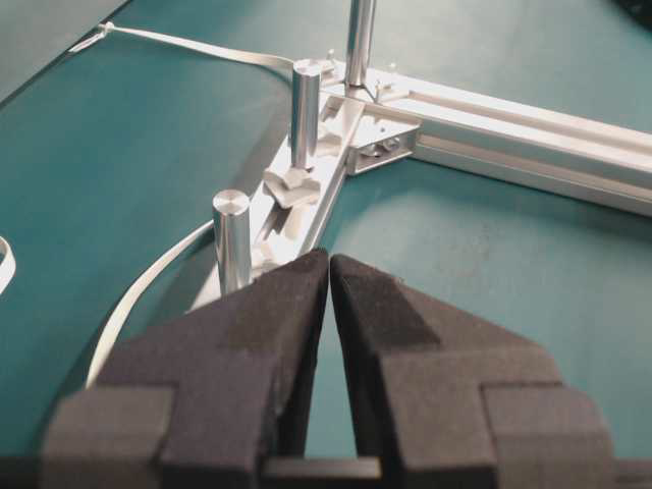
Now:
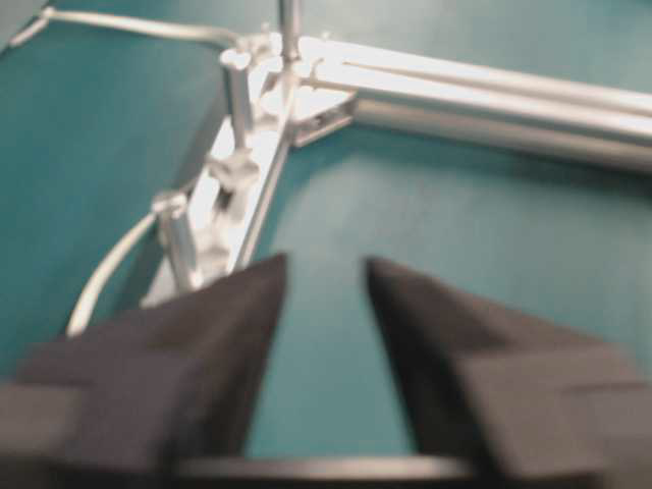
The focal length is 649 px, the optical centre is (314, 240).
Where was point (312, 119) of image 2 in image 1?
[372, 147]
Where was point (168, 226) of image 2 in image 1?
[227, 228]
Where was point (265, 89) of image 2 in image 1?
[325, 114]
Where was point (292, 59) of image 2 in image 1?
[357, 86]
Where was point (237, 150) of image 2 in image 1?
[296, 168]
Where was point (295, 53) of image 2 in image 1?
[360, 80]
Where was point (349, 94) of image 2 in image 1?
[413, 125]
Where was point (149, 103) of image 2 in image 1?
[203, 121]
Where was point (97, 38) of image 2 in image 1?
[156, 55]
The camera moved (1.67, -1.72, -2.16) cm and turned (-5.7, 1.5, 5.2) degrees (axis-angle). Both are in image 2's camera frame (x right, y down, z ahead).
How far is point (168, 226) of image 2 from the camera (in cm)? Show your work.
In image 1: (227, 228)
Lens distortion: small
Without the rotation = (227, 228) rotated by (5.7, -1.5, -5.2) degrees = (205, 172)
Parallax in y = 172 - 226 = -54 px
Pixels from centre = 172 - 240 = -68 px
Depth = (focal length * move down - pixels from centre * move ahead) / parallax = (649 * (-1.72) - (-68) * (-2.16)) / (-54) = (-1116.28 - 146.88) / (-54) = -1263.16 / (-54) = 23.4 cm
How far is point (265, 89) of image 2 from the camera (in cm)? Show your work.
In image 1: (325, 114)
Lens distortion: small
Without the rotation = (325, 114) rotated by (5.7, -1.5, -5.2) degrees = (293, 46)
Parallax in y = 46 - 89 = -43 px
Pixels from centre = 46 - 240 = -194 px
Depth = (focal length * move down - pixels from centre * move ahead) / parallax = (649 * (-1.72) - (-194) * (-2.16)) / (-43) = (-1116.28 - 419.04) / (-43) = -1535.32 / (-43) = 35.7 cm
